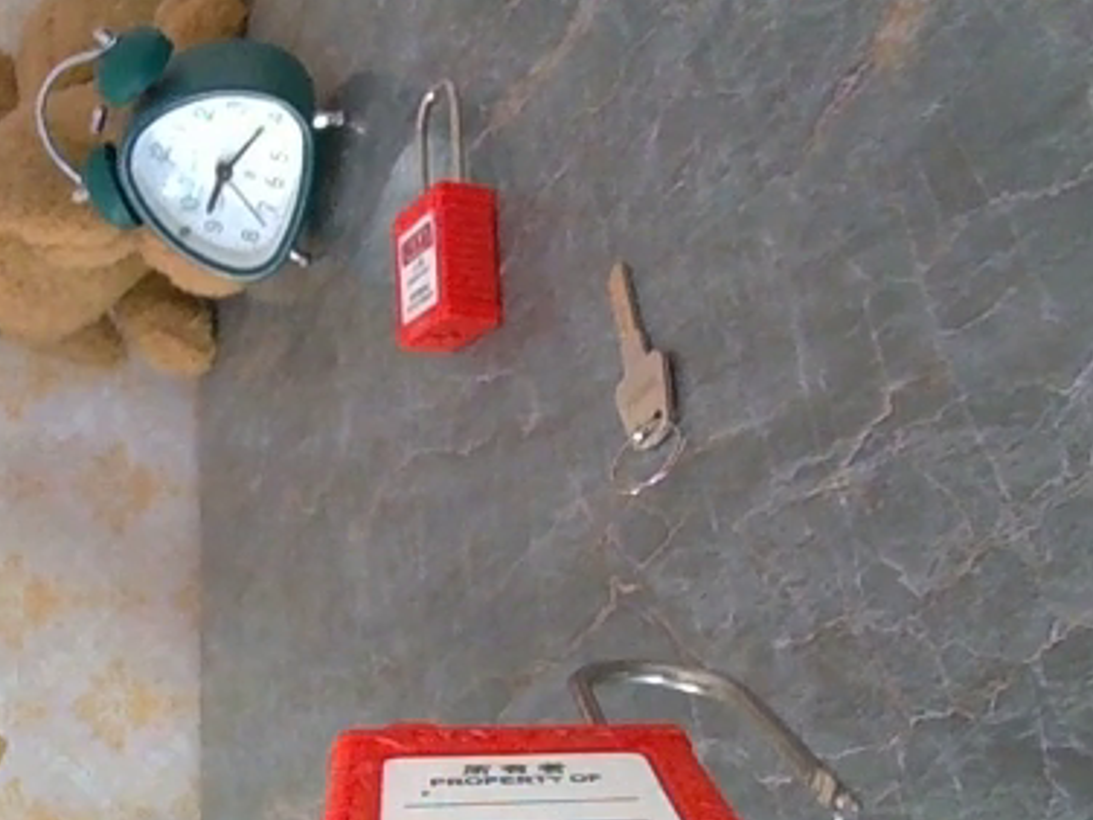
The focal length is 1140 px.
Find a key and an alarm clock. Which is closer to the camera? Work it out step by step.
Key: at (646, 391), depth ≈ 29.4 cm
Alarm clock: at (213, 158), depth ≈ 46.8 cm
Compare the depths: 29.4 < 46.8
Closer to the camera: key
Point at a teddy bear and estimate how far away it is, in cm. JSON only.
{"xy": [71, 286], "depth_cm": 58.3}
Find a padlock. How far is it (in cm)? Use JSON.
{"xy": [446, 242], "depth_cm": 35.6}
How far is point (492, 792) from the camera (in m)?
0.10
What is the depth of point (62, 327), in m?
0.60
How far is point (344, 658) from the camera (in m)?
0.48
